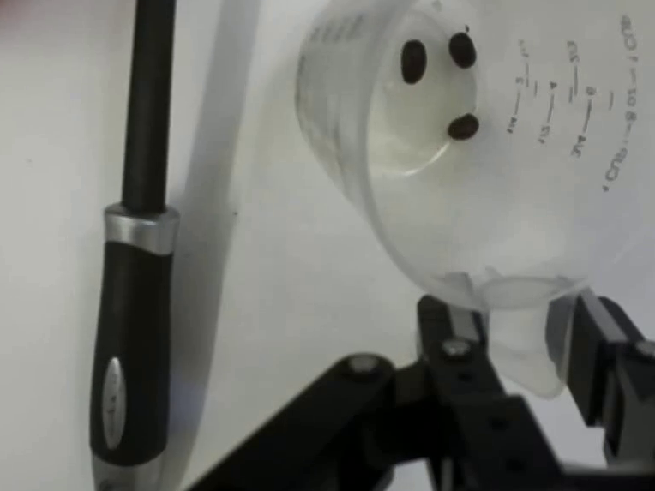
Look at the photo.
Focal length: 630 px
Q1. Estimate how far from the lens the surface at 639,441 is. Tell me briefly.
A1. Around 11.0 centimeters.

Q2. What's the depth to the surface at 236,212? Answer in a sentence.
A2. It's 24.8 centimeters away.

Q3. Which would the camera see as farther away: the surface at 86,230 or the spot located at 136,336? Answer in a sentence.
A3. I'd go with the surface at 86,230.

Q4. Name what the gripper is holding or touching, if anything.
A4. a clear measuring cup

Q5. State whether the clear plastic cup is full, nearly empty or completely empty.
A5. nearly empty

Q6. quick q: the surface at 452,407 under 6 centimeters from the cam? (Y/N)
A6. N

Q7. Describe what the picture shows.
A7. A black gripper holds a clear plastic measuring cup with three dark bean-like objects inside, above a white surface where a black-handled utensil with silver accents lies to the left.

